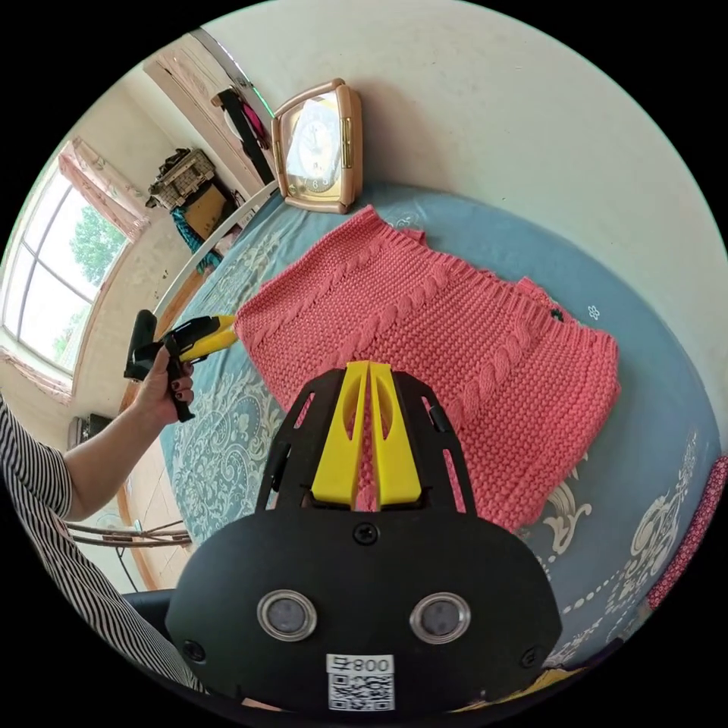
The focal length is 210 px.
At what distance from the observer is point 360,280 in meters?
0.291

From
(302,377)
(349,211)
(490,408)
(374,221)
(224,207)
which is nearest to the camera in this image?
(490,408)

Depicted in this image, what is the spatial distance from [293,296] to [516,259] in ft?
1.153

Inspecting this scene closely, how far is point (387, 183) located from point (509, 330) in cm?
48.4

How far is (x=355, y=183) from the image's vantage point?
36.4 cm

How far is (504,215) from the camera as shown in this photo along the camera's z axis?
0.281 m

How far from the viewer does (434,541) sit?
42 mm

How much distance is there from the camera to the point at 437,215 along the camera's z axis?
33.0 centimetres

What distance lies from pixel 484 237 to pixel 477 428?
0.306 m

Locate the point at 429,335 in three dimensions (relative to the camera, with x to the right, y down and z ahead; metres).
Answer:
(0.068, -0.038, 0.224)

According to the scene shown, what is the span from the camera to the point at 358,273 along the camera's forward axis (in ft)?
0.984

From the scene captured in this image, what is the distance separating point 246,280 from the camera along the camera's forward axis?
0.471m

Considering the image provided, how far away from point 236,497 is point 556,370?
1.574 feet

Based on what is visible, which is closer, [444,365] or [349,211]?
[444,365]

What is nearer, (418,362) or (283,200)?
(418,362)

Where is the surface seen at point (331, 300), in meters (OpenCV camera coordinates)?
(-0.049, -0.097, 0.285)

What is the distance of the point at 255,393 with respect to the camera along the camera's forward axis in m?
0.336

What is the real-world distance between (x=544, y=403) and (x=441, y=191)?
46.0 centimetres

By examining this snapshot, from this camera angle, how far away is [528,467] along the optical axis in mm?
152

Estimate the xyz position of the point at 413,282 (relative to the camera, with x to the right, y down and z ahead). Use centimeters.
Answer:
(6.3, -11.9, 27.0)

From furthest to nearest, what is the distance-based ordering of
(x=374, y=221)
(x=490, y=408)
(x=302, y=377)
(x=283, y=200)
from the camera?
(x=283, y=200) > (x=374, y=221) > (x=302, y=377) > (x=490, y=408)

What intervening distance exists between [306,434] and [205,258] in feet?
7.663

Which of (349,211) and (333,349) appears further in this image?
(349,211)
